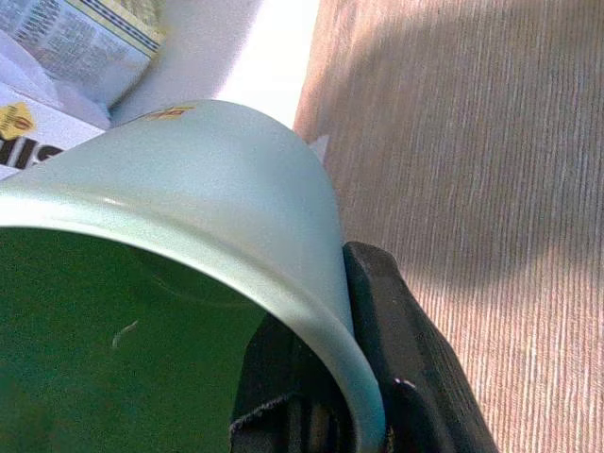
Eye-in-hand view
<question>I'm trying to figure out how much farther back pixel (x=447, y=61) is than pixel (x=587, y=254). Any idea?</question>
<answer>It's 32 millimeters farther away.</answer>
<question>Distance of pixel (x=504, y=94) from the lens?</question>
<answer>The depth is 130 millimeters.</answer>
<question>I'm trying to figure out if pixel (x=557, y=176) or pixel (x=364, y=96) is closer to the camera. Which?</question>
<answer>Pixel (x=557, y=176) is nearer the lens.</answer>
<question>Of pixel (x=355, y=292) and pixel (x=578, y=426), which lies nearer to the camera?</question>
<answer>Pretty sure it's pixel (x=355, y=292).</answer>
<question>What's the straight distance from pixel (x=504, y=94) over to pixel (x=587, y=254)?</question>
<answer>My estimate is 59 millimeters.</answer>
